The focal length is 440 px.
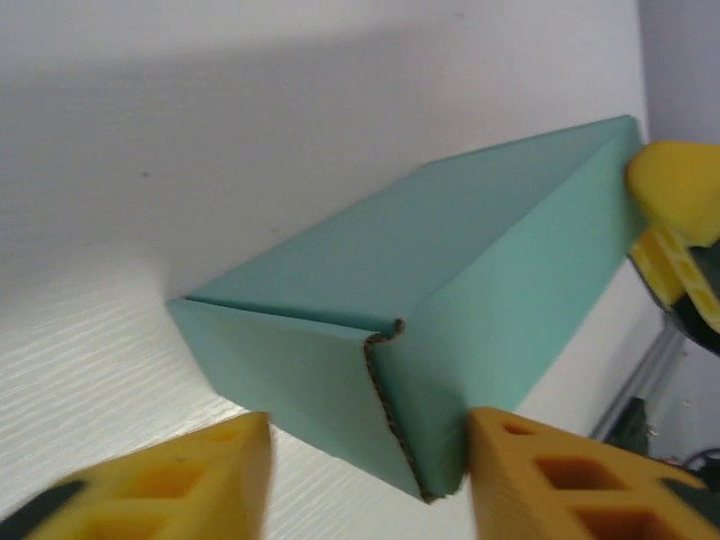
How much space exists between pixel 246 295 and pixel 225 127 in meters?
0.075

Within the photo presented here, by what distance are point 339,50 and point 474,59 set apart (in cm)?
11.0

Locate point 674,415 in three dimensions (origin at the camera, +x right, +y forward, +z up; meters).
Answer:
(0.429, 0.589, -0.196)

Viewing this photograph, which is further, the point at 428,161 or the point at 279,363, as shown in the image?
the point at 428,161

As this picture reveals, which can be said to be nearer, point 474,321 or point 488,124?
point 474,321

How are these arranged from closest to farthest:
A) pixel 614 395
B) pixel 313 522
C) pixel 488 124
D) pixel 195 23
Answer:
pixel 195 23 < pixel 313 522 < pixel 488 124 < pixel 614 395

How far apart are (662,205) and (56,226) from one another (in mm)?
169

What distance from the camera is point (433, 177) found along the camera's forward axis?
0.613ft

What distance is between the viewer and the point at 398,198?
0.174 meters

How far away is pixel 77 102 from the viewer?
0.130 m

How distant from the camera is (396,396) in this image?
75mm

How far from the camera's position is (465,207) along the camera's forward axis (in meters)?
0.124

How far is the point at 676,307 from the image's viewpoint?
114 mm

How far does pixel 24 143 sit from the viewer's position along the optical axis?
0.122m

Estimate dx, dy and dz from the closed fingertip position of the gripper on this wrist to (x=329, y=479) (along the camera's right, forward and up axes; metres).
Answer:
(-0.014, 0.102, -0.058)

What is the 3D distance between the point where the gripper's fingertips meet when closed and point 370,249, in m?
0.048

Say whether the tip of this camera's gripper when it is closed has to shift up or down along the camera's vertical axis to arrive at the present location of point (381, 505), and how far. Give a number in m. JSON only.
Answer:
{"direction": "down", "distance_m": 0.081}

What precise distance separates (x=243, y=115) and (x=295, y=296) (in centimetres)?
9.6

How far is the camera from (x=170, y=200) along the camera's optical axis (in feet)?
0.490

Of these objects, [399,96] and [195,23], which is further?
[399,96]

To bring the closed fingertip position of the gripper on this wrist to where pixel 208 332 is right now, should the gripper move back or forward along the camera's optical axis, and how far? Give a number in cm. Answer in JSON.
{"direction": "forward", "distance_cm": 3.5}

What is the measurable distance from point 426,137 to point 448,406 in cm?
18.5

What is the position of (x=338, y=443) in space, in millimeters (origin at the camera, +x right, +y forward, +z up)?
(-4, 99, -39)

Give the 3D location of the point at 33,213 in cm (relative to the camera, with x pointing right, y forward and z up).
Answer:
(-9.2, 12.4, 1.6)

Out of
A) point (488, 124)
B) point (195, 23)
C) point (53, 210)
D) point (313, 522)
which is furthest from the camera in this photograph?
point (488, 124)

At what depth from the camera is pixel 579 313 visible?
0.117 meters

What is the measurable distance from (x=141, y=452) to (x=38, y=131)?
0.339 feet
